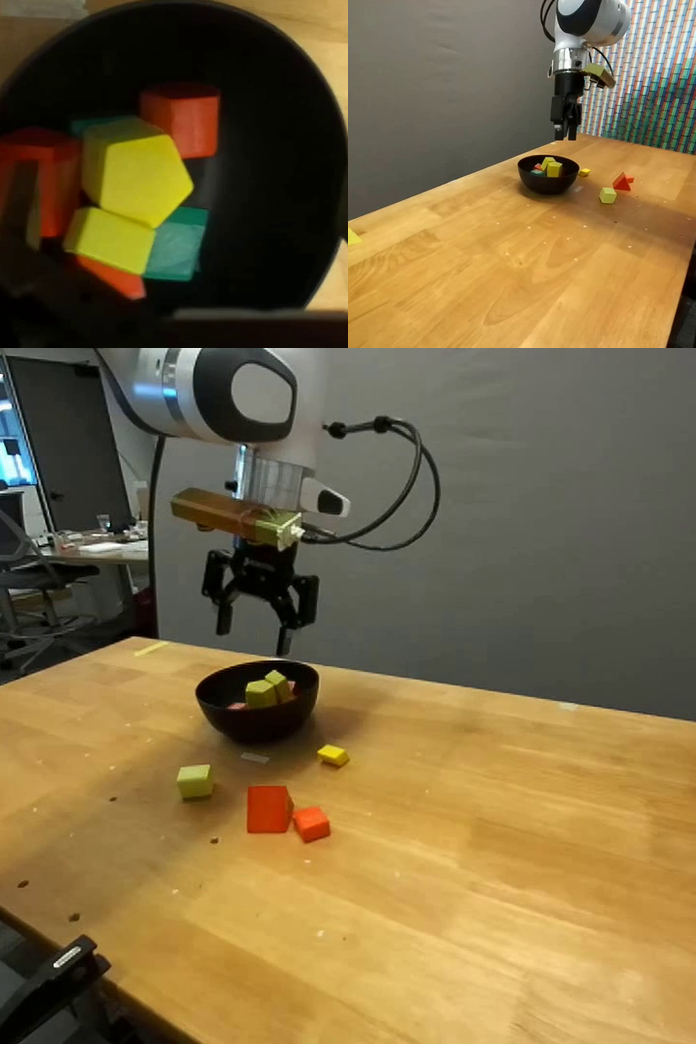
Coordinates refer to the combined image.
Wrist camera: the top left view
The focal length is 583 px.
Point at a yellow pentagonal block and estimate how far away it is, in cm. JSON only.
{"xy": [142, 176], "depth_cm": 22.4}
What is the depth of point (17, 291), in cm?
9.4
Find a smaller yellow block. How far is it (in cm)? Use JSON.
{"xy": [111, 240], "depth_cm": 22.1}
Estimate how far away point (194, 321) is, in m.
0.096
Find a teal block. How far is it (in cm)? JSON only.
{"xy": [175, 249], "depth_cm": 24.6}
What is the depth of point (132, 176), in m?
0.223
